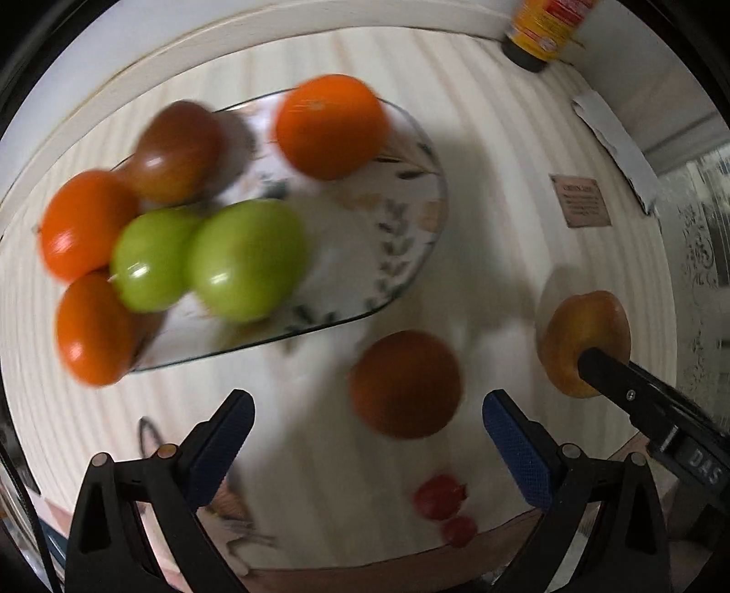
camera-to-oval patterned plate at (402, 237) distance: 14.7 cm
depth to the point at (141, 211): 11.9 cm
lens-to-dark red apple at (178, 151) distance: 9.7 cm
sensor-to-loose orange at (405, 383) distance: 11.4 cm
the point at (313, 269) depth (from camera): 15.1 cm
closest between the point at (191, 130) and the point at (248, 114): the point at (191, 130)
